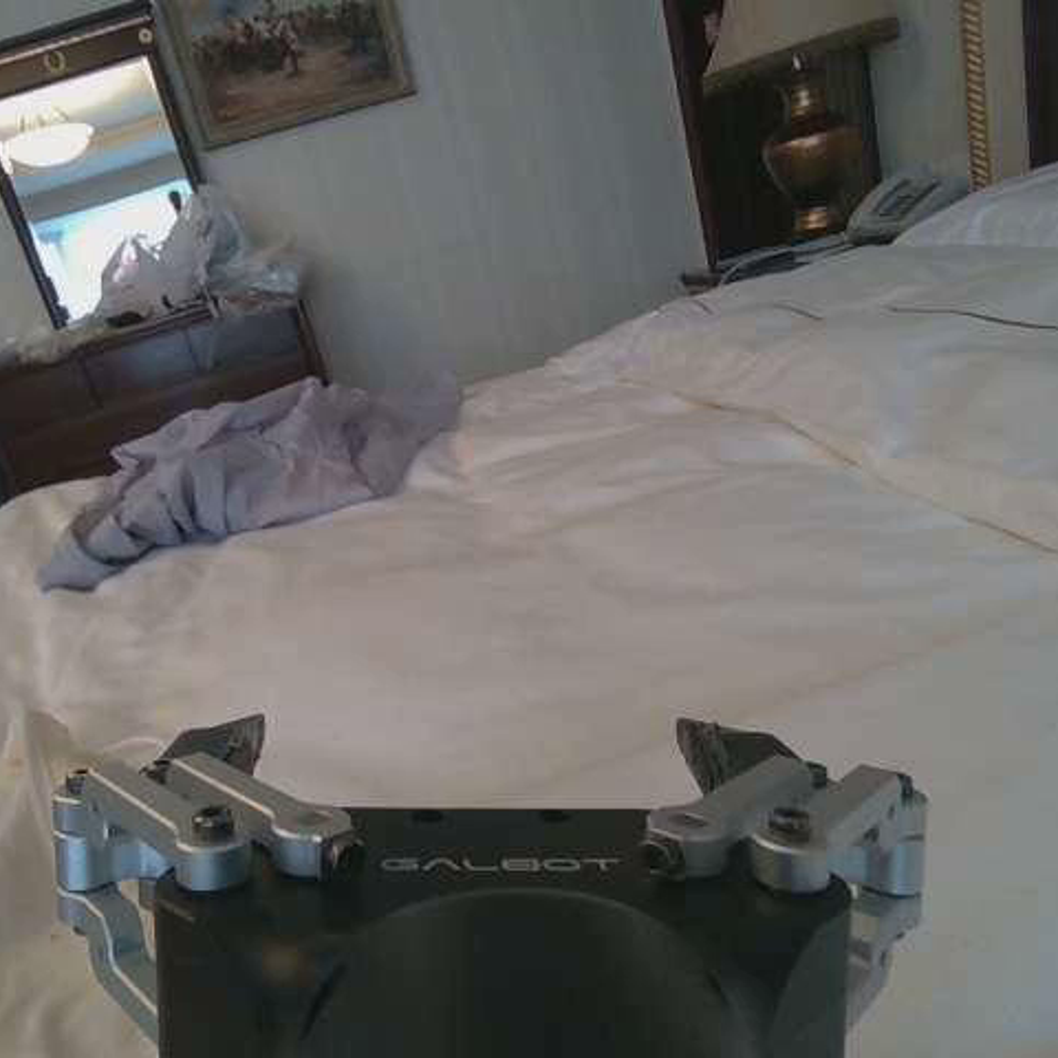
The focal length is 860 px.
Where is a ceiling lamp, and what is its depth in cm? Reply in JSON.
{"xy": [49, 142], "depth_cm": 300.5}
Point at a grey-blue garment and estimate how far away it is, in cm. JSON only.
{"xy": [309, 450], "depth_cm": 100.8}
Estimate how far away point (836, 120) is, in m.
2.007
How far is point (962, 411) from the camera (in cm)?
55.5
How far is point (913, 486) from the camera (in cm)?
54.7
